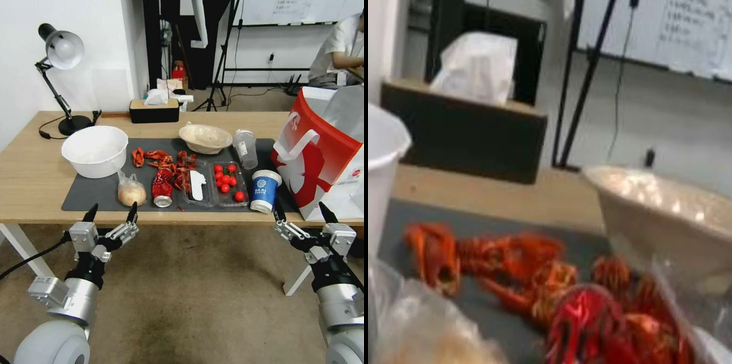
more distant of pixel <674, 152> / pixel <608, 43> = Pixel <674, 152>
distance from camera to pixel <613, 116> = 2.71 m
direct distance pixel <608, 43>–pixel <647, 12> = 0.20 m
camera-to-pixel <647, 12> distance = 2.46 m
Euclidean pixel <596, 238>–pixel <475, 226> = 0.15 m
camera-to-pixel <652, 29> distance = 2.48 m
